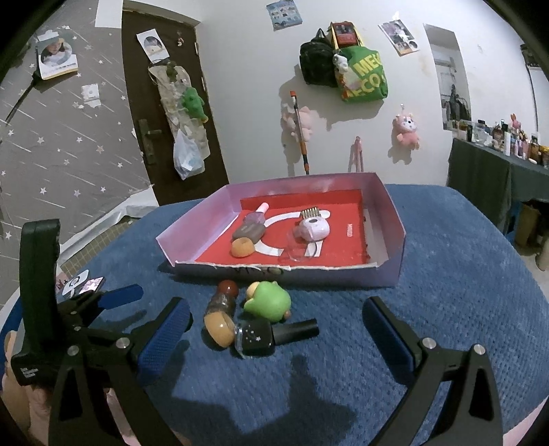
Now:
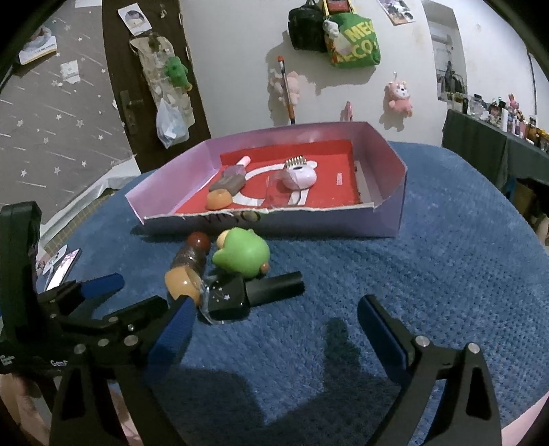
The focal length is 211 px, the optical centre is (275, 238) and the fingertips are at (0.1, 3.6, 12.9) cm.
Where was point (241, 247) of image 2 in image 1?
[268, 298]
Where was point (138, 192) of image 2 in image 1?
[167, 235]
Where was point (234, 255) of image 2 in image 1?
[263, 304]
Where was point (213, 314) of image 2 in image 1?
[245, 351]
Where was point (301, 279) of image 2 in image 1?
[317, 325]
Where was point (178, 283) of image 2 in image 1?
[216, 326]
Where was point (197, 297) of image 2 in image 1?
[232, 337]
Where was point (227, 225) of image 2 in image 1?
[254, 276]
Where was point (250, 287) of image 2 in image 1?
[276, 330]
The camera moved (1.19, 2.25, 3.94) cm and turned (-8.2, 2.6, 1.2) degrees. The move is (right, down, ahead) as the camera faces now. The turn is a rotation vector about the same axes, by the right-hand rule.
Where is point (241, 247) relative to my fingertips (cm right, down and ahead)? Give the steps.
In image 1: (268, 298)
Lens distortion: too large to triangulate
Depth by eye: about 16.1 cm
Right of the camera = (x - centre x) * depth / focal length = (241 - 275) * 16.1 / 211 = -2.6 cm
Down from the camera = (y - centre y) * depth / focal length = (247 - 238) * 16.1 / 211 = 0.7 cm
Offset = (right, down, depth) - fingertips = (-2.6, 0.7, 16.1) - (0.1, 3.6, 12.9) = (-2.7, -2.9, 3.2) cm
If I closed now, would that point be between the fingertips? no
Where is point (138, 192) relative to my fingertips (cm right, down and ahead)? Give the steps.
In image 1: (167, 235)
Lens distortion: too large to triangulate
Depth by eye: about 24.5 cm
Right of the camera: about -19.2 cm
Down from the camera: about -6.4 cm
Offset = (right, down, depth) - fingertips = (-19.2, -6.4, 24.5) - (0.1, 3.6, 12.9) = (-19.3, -10.0, 11.6) cm
If I closed now, would that point be between the fingertips? no
